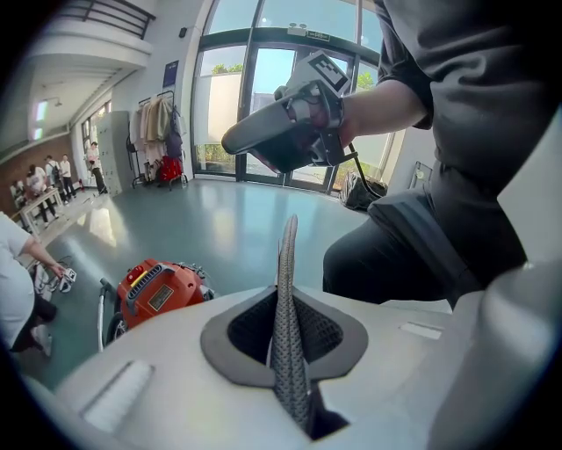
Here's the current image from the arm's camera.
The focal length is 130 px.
more distant of the point at (291,119) / the point at (196,279) = point at (196,279)
the point at (253,184) camera range (m) = 2.20
the point at (258,143) distance to camera (m) = 0.14
the point at (221,127)/the point at (242,233) farther from lens = point at (221,127)
